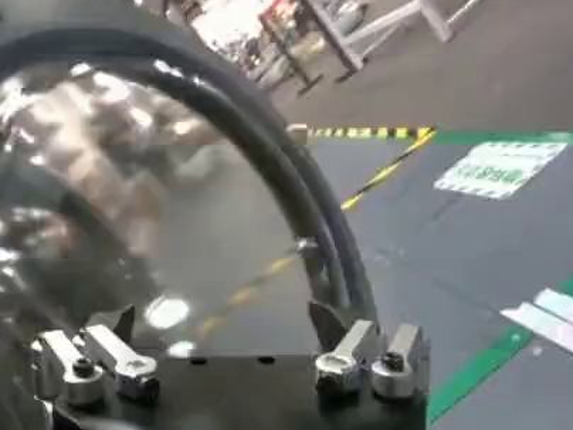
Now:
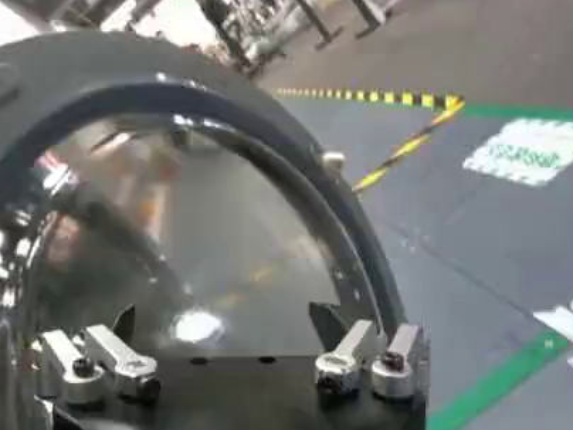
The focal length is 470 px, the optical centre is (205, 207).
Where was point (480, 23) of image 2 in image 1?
[449, 64]
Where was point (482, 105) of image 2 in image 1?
[453, 131]
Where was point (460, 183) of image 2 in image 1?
[432, 202]
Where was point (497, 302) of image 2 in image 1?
[467, 304]
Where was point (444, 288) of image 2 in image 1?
[418, 296]
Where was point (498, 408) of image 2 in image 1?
[469, 400]
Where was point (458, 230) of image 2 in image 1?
[431, 243]
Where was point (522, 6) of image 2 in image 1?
[486, 48]
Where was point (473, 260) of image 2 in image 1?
[444, 268]
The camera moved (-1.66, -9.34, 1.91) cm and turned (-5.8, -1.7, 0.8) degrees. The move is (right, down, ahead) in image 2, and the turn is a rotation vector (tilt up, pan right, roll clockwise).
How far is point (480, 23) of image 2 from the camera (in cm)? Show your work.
Same point in image 1: (449, 64)
Lens distortion: small
Without the rotation = (449, 64) rotated by (5.8, 1.7, -0.8) degrees = (474, 4)
Parallax in y = 4 - 23 = -19 px
Pixels from centre = 4 - 207 = -203 px
Depth = (focal length · move down - pixels from centre · move ahead) / parallax = (470 · (-9.34) - (-203) · 1.91) / (-19) = (-4389.8 - (-387.73)) / (-19) = -4002.07 / (-19) = 210.6 cm
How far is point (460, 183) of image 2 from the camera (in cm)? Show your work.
Same point in image 1: (432, 202)
Lens distortion: small
Without the rotation = (432, 202) rotated by (5.8, 1.7, -0.8) degrees = (451, 150)
Parallax in y = 150 - 183 = -33 px
Pixels from centre = 150 - 207 = -57 px
Depth = (focal length · move down - pixels from centre · move ahead) / parallax = (470 · (-9.34) - (-57) · 1.91) / (-33) = (-4389.8 - (-108.87)) / (-33) = -4280.93 / (-33) = 129.7 cm
